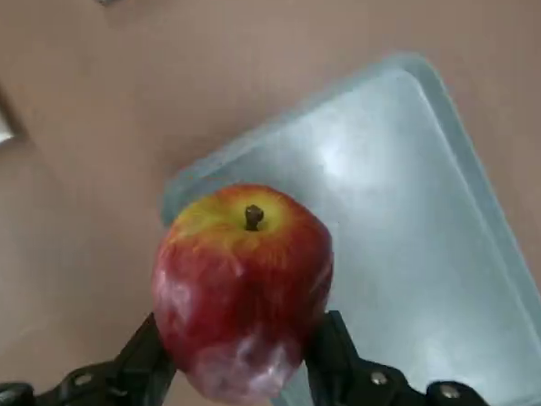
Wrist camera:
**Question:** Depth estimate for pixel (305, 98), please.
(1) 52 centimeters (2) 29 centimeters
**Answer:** 2

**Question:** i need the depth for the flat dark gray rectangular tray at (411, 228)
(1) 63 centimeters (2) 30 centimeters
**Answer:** 2

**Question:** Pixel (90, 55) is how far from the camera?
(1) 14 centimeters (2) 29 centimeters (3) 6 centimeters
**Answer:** 2

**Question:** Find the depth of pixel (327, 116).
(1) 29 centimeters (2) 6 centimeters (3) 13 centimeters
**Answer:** 1

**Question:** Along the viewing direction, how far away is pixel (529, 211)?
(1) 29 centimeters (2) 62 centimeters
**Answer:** 1

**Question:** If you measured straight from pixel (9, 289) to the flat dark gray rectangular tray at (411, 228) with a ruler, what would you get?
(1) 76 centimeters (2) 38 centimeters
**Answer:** 2

